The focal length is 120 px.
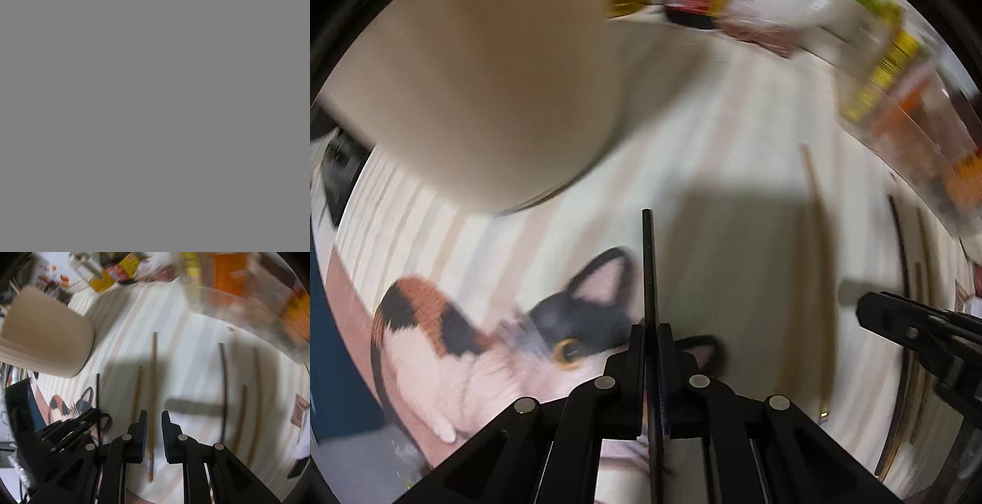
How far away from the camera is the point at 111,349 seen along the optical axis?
8.06 inches

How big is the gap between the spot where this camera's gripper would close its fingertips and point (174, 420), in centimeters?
4.1

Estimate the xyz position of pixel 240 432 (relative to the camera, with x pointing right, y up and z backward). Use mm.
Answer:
(118, -70, -125)

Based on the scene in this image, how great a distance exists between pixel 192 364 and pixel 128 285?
0.249 metres

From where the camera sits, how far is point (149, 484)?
14.3 cm

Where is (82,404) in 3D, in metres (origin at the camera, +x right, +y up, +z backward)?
(-0.150, -0.045, -0.211)

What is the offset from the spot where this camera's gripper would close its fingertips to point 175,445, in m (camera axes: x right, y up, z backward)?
(0.012, -0.005, 0.059)

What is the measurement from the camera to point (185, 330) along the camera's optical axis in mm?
167

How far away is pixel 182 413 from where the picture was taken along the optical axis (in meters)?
0.156

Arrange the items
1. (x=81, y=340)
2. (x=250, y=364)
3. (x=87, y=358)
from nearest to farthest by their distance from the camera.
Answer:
(x=250, y=364) < (x=81, y=340) < (x=87, y=358)

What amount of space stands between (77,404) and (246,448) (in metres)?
0.322

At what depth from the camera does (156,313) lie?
185 mm

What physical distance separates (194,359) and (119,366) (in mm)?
119

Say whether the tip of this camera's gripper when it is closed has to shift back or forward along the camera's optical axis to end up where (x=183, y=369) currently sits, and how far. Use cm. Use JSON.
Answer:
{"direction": "forward", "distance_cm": 3.3}

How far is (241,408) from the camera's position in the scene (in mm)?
130

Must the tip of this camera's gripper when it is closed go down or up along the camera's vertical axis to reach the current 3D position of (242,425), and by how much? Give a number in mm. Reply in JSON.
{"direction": "down", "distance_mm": 23}

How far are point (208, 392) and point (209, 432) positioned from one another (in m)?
0.055

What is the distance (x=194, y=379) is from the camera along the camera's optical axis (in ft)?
0.511

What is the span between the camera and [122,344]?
19.8 cm

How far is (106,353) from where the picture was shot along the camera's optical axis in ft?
0.679

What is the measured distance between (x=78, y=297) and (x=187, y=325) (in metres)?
0.445

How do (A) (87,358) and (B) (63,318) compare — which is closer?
(B) (63,318)

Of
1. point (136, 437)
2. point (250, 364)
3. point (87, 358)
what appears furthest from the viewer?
point (87, 358)

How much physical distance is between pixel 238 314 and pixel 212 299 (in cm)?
4.3

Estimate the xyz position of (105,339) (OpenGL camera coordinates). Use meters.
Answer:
(-0.100, 0.086, -0.214)

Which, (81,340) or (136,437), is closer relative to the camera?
(136,437)

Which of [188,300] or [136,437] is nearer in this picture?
[136,437]
